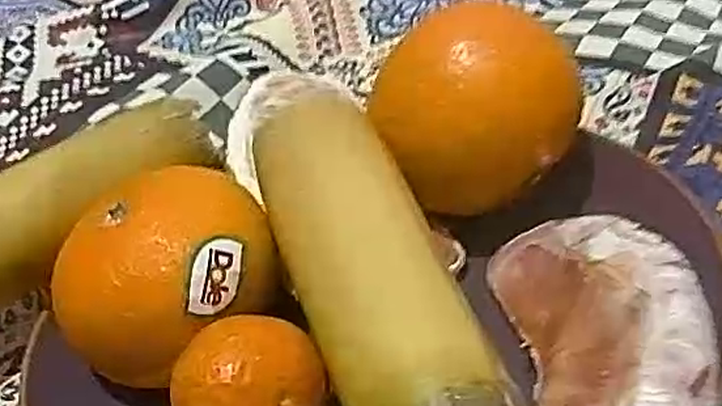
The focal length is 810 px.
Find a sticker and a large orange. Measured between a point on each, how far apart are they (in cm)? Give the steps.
Sticker: at (216, 266), depth ~ 19.2 cm
Large orange: at (478, 101), depth ~ 21.1 cm
Difference in the image plane ~ 8.1 cm
Depth difference = 21.1 - 19.2 = 1.9 cm
Straight-line distance = sqrt(difference in the image plane**2 + depth difference**2) = sqrt(8.1**2 + 1.9**2) = 8.3 cm
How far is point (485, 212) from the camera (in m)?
0.235
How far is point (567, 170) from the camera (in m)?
0.245
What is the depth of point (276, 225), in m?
0.207
